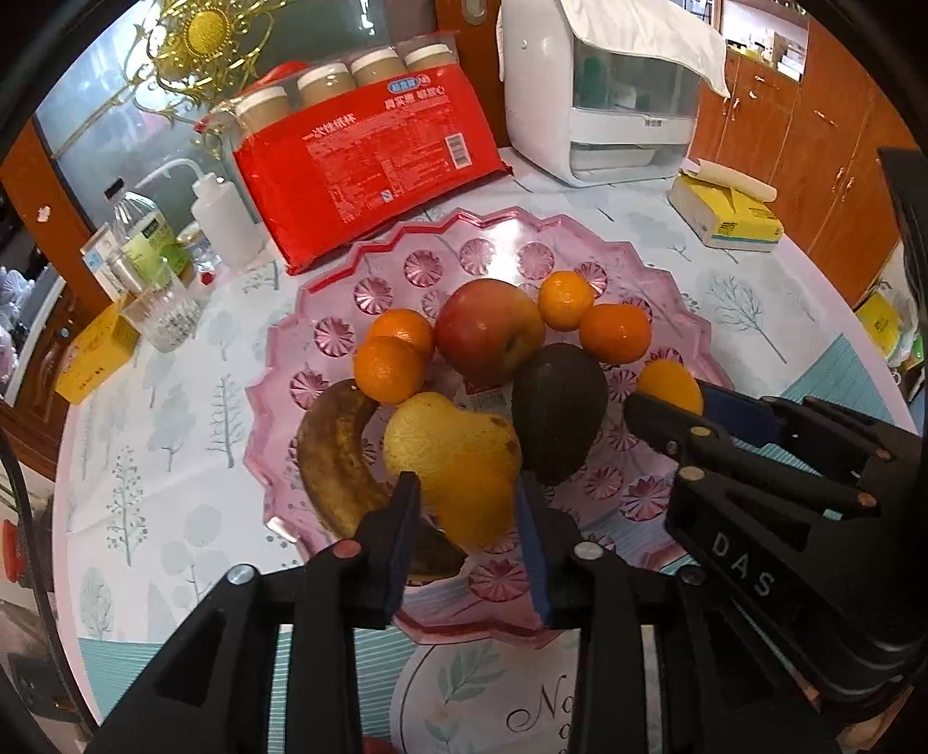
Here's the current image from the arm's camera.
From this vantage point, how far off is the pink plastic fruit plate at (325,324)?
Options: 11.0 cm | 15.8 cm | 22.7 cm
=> 22.7 cm
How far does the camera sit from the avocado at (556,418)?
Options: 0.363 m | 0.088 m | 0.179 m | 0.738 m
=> 0.179 m
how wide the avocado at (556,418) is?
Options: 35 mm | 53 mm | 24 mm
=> 53 mm
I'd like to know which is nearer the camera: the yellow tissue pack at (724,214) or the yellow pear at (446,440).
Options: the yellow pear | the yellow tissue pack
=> the yellow pear
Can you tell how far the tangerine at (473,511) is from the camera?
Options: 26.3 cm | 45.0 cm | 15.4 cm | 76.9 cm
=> 15.4 cm
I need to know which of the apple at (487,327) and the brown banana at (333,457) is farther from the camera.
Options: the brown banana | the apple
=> the apple
